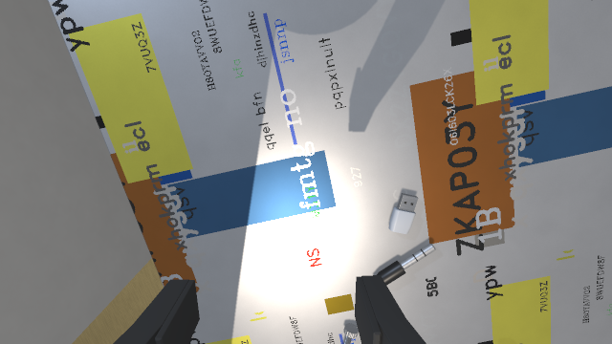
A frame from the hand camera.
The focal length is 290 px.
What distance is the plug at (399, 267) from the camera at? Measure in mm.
226
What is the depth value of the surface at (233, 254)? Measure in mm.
232
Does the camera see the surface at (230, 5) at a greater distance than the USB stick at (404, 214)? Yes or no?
No
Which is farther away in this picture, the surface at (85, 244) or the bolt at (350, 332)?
surface at (85, 244)
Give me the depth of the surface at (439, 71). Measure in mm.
199
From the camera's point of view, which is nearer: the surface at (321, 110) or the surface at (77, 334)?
surface at (321, 110)
